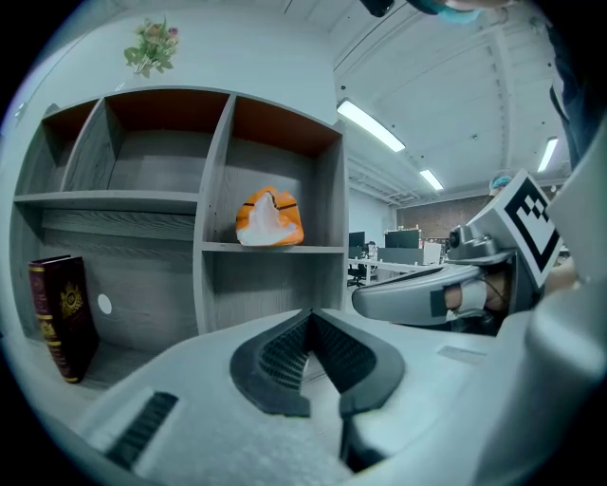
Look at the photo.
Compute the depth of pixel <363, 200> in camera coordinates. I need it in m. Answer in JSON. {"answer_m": 4.068}
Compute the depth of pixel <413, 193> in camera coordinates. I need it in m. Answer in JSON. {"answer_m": 3.688}
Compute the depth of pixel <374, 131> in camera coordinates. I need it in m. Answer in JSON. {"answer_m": 1.438}
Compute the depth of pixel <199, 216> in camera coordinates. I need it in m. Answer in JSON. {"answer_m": 0.165}
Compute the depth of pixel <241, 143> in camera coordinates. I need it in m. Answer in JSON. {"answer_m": 0.303}
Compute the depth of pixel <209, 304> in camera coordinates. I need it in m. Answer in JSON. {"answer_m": 0.207}
